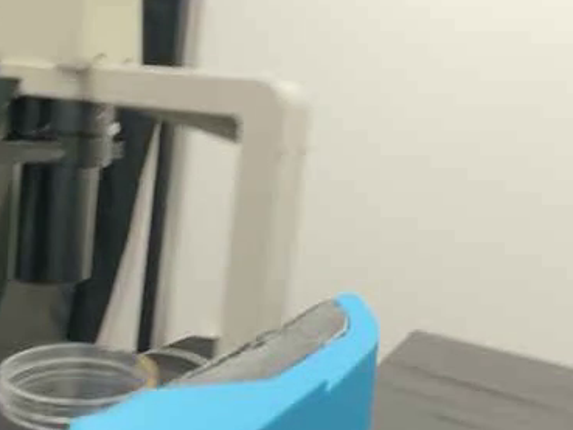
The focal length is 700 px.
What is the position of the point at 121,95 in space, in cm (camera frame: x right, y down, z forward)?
(-8.4, -6.1, 35.6)

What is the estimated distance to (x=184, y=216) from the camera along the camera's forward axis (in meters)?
1.15

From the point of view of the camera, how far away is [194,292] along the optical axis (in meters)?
1.15

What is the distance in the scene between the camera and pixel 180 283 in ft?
3.80

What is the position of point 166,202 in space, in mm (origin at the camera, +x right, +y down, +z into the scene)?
(-199, -21, 1157)

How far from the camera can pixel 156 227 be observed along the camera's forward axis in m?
1.17

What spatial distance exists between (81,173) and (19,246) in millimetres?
53

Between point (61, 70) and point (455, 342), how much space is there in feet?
1.87

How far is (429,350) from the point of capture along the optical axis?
745 mm

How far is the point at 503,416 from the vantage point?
1.878ft

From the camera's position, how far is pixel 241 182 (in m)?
0.33

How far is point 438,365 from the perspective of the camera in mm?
692

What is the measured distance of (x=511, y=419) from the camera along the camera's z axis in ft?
1.87

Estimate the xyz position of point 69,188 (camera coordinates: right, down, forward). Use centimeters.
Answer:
(-11.8, -1.4, 37.6)
